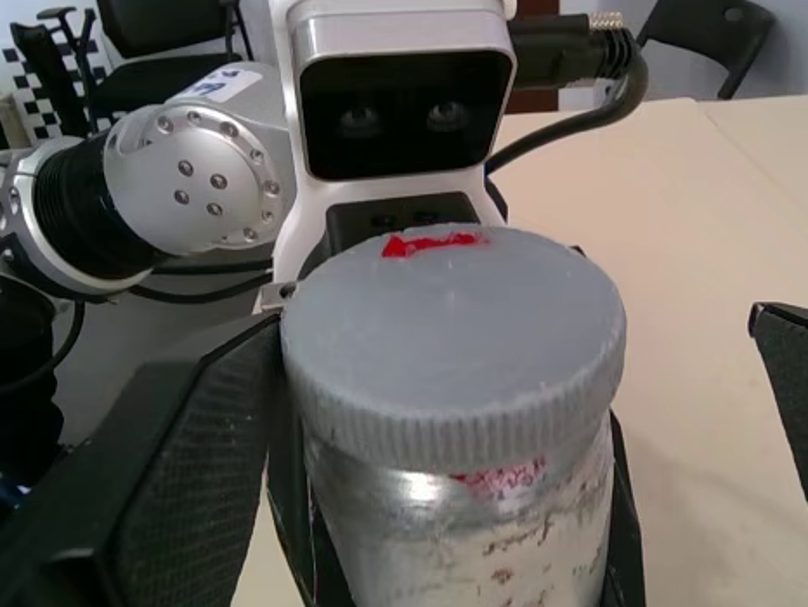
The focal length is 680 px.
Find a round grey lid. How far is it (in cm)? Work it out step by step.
Position in the image: (449, 347)
Edge pixels: (283, 348), (623, 348)
Size in pixels = 623 - 283 = 340 px
Physical size ~ 4.4 cm
Depth = focal length * physical size / size in pixels = 680 * 4.4 / 340 = 8.8 cm
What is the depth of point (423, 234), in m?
0.112
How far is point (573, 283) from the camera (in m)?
0.099
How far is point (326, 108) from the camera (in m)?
0.128
